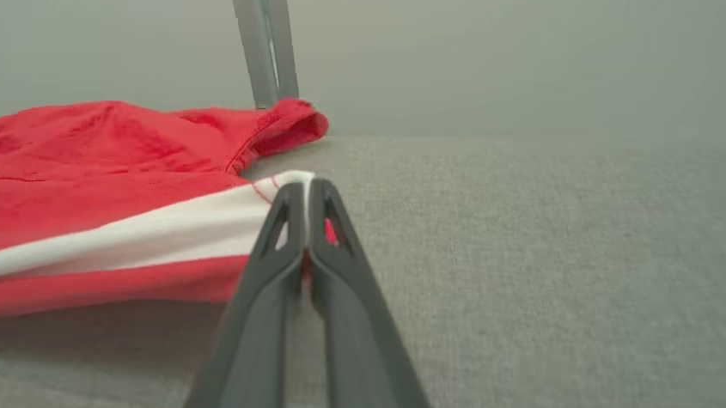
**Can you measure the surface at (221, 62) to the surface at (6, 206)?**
around 43.1 cm

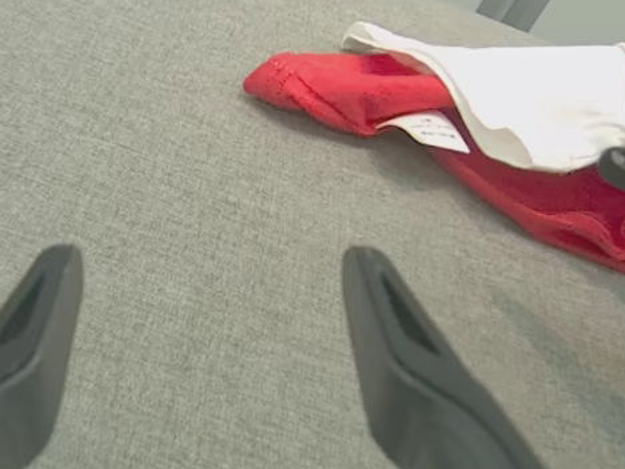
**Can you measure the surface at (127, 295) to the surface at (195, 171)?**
around 5.8 cm

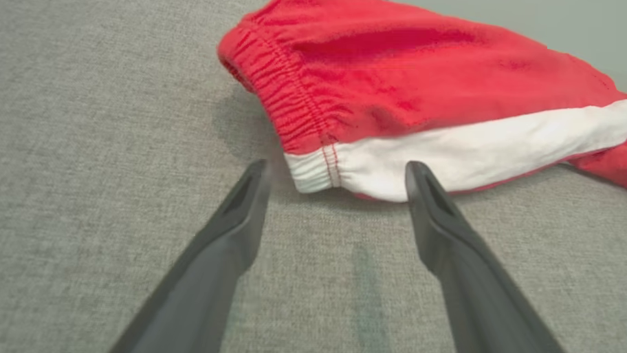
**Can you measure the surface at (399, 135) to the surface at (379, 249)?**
around 4.6 cm

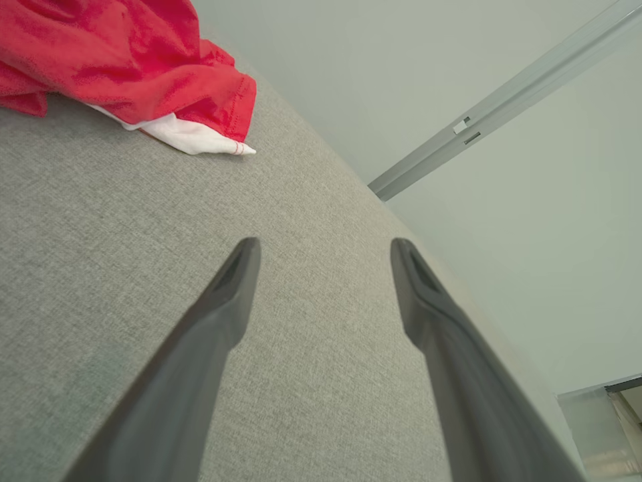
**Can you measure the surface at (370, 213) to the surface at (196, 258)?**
around 24.5 cm

